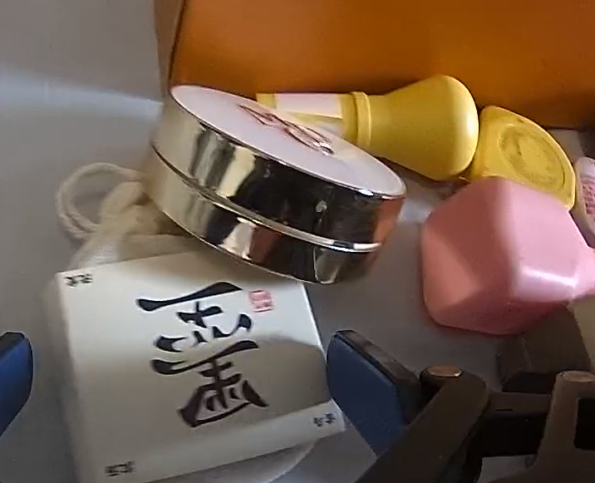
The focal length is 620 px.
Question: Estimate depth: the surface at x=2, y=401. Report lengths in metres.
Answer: About 0.115 metres

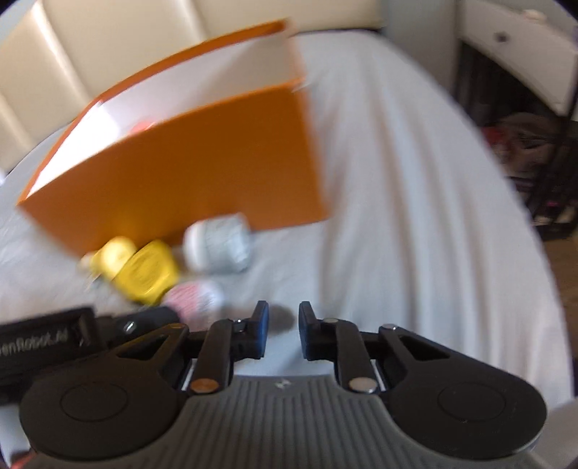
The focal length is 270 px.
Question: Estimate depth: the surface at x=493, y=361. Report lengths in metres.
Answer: About 0.130 metres

